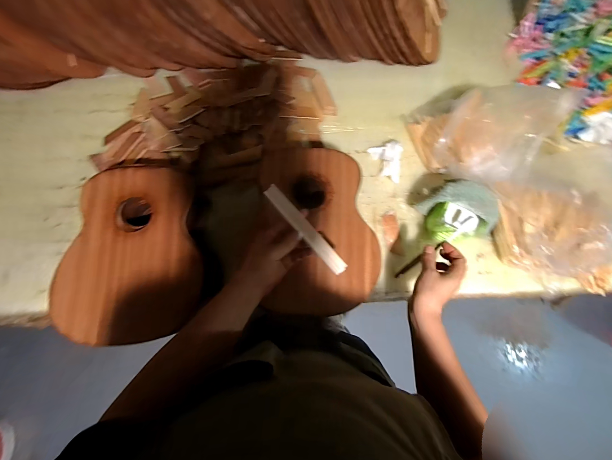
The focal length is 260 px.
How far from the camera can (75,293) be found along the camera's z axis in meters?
0.432

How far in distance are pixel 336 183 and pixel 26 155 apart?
2.225 feet

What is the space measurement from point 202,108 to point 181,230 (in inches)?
12.88

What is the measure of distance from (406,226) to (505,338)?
46.98 inches

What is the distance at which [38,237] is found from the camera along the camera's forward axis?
1.912 feet

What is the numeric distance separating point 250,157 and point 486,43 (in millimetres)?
765

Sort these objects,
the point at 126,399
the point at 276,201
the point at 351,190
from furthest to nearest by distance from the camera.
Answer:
the point at 351,190 → the point at 276,201 → the point at 126,399

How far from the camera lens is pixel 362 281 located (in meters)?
0.439

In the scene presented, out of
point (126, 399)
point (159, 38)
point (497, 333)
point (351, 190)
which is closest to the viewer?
point (126, 399)

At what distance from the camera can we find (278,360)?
298 mm

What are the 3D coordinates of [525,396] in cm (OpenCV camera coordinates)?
(108.4, 82.2, 127.1)

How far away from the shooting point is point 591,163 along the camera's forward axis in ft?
1.787

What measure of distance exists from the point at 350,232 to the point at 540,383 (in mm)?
1549

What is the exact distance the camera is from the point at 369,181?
59.9 centimetres

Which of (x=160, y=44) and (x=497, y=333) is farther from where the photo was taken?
(x=497, y=333)

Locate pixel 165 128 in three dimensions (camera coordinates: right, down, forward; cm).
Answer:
(-32.1, -23.1, 58.8)

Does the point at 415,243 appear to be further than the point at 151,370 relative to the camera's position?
Yes

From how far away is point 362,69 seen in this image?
732mm

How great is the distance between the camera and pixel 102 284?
0.436 meters

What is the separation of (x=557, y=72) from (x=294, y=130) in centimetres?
70.1

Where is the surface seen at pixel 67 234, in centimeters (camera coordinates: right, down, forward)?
(-53.3, 1.0, 57.5)

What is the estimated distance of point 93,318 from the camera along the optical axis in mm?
423

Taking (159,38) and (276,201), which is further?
(159,38)
